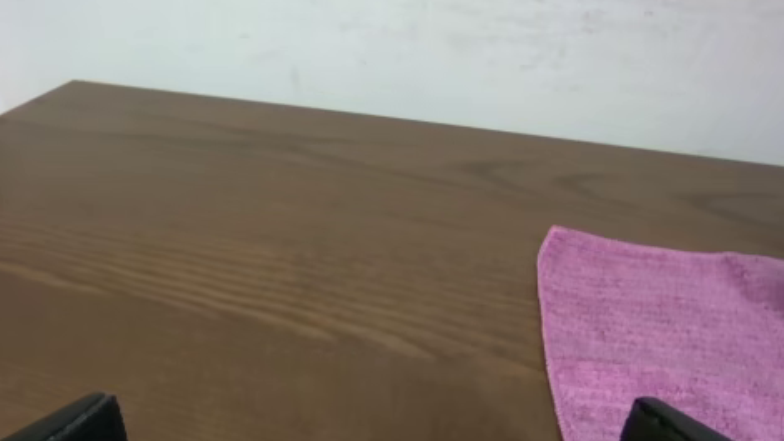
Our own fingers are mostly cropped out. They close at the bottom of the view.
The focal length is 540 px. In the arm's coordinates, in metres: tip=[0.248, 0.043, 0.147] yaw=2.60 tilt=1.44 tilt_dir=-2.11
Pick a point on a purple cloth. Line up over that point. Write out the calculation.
Purple cloth: pixel (751, 338)
Spot straight below the gripper: below the picture
Error right in the picture ≈ 0.251 m
Error up in the picture ≈ 0.187 m
Picture right, in the arm's axes = (cos(yaw), sin(yaw)) = (cos(2.60), sin(2.60)) = (-0.857, 0.516)
Picture up, in the arm's axes = (-sin(yaw), cos(yaw)) = (-0.516, -0.857)
Move = error right × picture right + error up × picture up = 0.251 × (-0.857, 0.516) + 0.187 × (-0.516, -0.857) = (-0.312, -0.031) m
Goal = tip + move = (0.248, 0.043) + (-0.312, -0.031) = (-0.064, 0.012) m
Distance to move = √((-0.312)² + (-0.031)²) = 0.314 m
Already lined up (within 0.02 m)? 0.314 ≥ 0.02, so no
